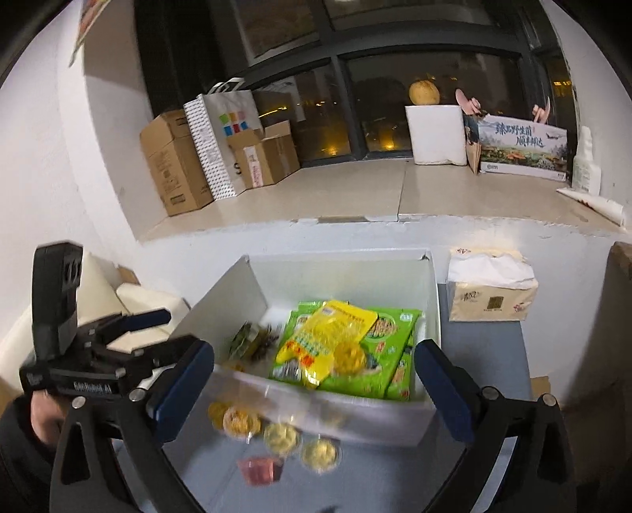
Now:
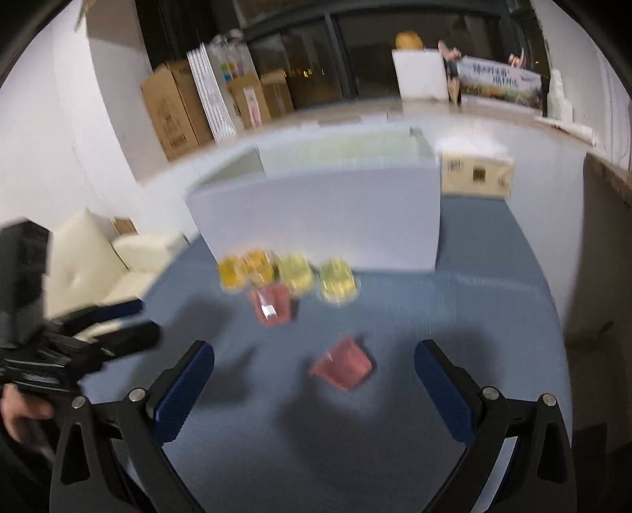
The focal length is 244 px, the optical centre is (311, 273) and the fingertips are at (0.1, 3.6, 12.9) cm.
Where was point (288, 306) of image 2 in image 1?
[271, 470]
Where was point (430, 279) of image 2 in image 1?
[413, 453]
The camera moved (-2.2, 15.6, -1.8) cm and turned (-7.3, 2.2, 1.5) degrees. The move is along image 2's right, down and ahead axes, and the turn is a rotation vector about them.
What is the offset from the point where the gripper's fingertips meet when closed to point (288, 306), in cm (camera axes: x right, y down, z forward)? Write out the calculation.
Match in image 1: (271, 470)
Lens distortion: too large to triangulate
Depth by eye ≈ 21.4 cm
Right of the camera = (x − centre x) × depth ÷ focal length = (288 − 311) × 21.4 ÷ 244 = -2.0 cm
Down from the camera = (y − centre y) × depth ÷ focal length = (306 − 273) × 21.4 ÷ 244 = 2.9 cm
From the fingertips = (right, down, depth) − fingertips = (-2.0, 2.9, 21.4) − (0.1, 3.6, 12.9) = (-2.1, -0.7, 8.5) cm
Between the fingers? no
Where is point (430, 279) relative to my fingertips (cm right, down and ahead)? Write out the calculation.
Match in image 1: (413, 453)
Lens distortion: too large to triangulate
Depth by eye ≈ 23.1 cm
Right of the camera ≈ 12.3 cm
Down from the camera ≈ 0.6 cm
From the fingertips = (right, down, depth) − fingertips = (12.3, 0.6, 23.1) − (0.1, 3.6, 12.9) = (12.2, -3.0, 10.2) cm
Between the fingers? no
